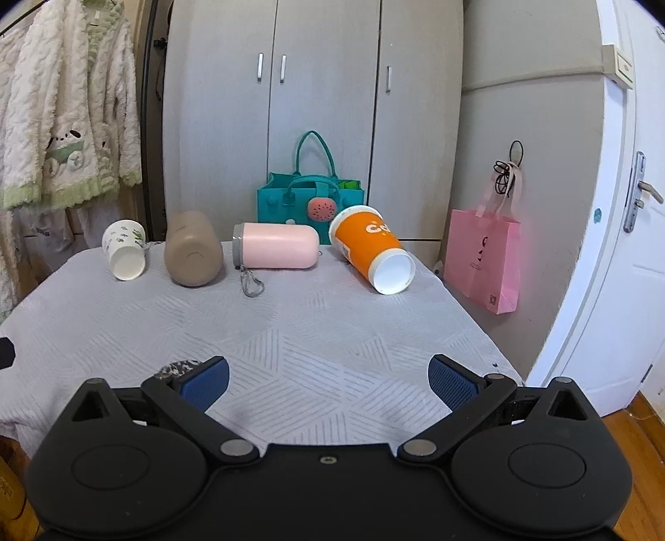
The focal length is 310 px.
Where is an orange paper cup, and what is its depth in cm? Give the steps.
Position in the image: (371, 248)
Opposite edges: (354, 268), (392, 232)
Span in the image = sqrt((392 - 354)^2 + (268 - 232)^2) = 52 px
Physical span: about 6.7 cm
Depth = focal length * physical span / span in the image = 310 * 6.7 / 52 = 39.9 cm
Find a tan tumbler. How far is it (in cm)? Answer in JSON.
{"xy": [193, 248], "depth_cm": 32.9}
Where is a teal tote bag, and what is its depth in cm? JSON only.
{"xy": [309, 197], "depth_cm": 79.9}
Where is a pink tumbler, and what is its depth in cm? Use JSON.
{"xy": [276, 246], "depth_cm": 39.4}
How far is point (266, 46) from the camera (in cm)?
73.1
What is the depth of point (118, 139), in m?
0.718
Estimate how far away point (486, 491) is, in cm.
4.1
